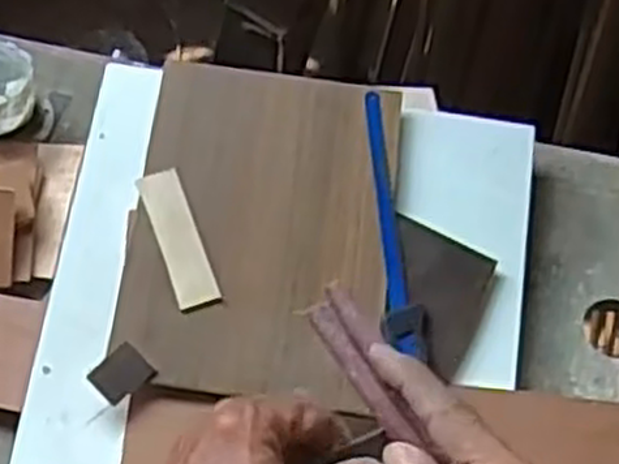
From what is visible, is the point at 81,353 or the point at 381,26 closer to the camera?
the point at 81,353

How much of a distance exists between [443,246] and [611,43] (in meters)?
0.490

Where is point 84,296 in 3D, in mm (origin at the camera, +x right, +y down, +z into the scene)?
(-162, 46, 689)

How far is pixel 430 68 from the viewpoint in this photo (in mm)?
1187

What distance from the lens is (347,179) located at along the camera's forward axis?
719mm

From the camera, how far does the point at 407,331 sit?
68.2 centimetres

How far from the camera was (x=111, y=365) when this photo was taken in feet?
2.177

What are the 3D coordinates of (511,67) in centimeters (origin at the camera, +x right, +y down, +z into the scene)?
(23.9, -19.7, 118.7)

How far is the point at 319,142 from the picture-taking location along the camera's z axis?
2.384ft

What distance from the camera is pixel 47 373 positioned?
67.9cm

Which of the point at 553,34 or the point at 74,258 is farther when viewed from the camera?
the point at 553,34

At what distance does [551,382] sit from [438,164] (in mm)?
177

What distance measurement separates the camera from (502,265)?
718 mm

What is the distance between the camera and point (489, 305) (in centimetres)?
71.1

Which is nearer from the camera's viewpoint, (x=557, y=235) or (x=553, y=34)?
(x=557, y=235)

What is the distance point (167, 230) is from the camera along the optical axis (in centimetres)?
69.3

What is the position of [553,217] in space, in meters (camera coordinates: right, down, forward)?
(0.185, -0.012, 0.767)

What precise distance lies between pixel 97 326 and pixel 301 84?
23.5 cm

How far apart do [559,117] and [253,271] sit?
1.963ft

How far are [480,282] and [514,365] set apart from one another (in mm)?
62

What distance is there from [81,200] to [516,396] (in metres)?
0.343

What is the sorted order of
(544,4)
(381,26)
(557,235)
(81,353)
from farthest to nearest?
1. (381,26)
2. (544,4)
3. (557,235)
4. (81,353)

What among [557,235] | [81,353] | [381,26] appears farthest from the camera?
[381,26]
